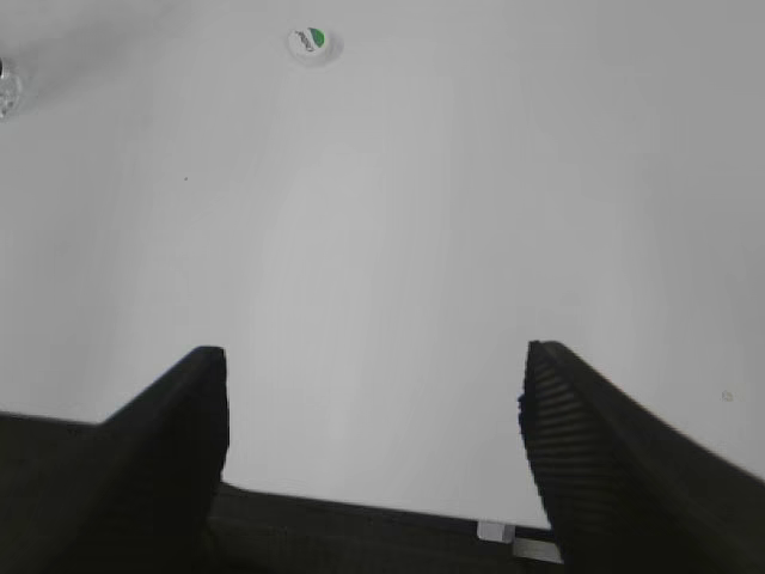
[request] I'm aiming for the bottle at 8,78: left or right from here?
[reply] left
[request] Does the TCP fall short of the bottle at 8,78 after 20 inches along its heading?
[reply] No.
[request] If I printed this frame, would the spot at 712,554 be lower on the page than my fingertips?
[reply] Yes.
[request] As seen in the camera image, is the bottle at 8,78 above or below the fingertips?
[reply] Above.
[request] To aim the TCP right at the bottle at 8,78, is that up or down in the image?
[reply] up
